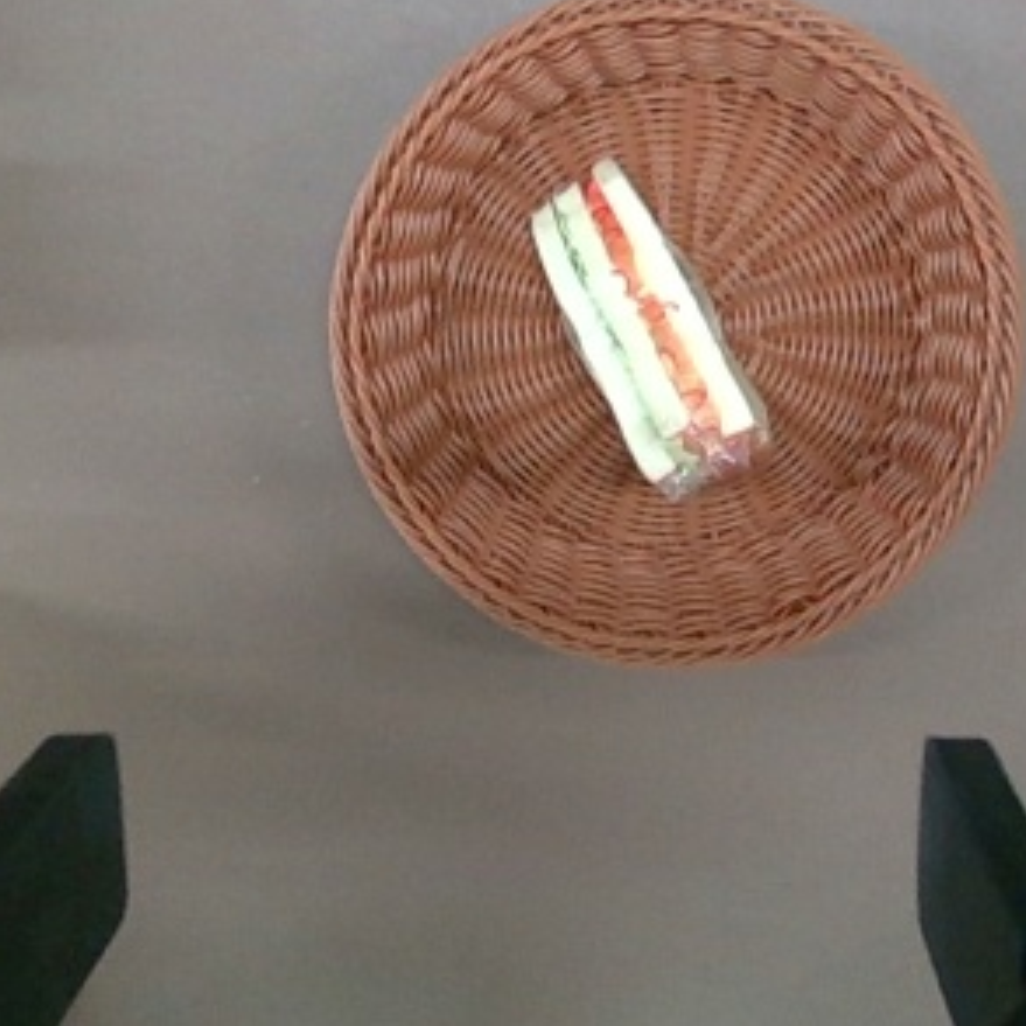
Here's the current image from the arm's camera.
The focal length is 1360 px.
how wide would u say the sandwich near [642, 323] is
5.2 cm

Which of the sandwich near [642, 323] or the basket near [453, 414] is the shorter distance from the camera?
the sandwich

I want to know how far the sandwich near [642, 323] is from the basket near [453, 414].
13.1 cm

